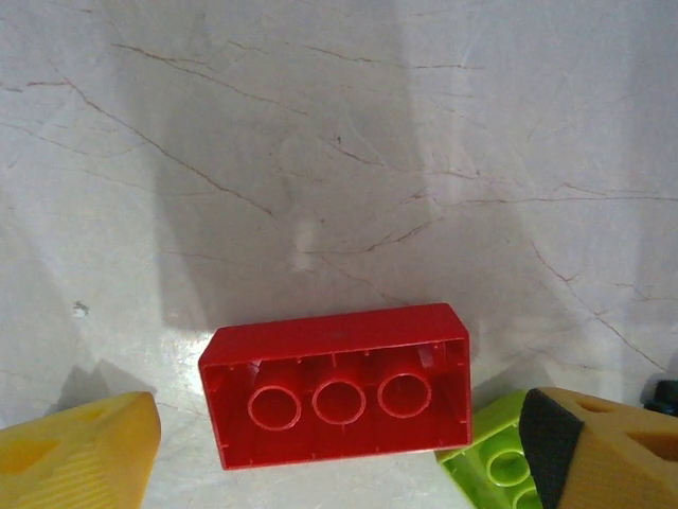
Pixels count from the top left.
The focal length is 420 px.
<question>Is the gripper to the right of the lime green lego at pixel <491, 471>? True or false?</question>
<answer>False.</answer>
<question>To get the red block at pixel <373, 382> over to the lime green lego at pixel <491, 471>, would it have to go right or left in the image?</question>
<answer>Right.</answer>
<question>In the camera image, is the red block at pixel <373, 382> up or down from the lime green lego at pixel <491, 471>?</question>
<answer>Up.</answer>
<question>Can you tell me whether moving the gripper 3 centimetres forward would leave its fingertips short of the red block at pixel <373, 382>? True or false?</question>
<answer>False.</answer>
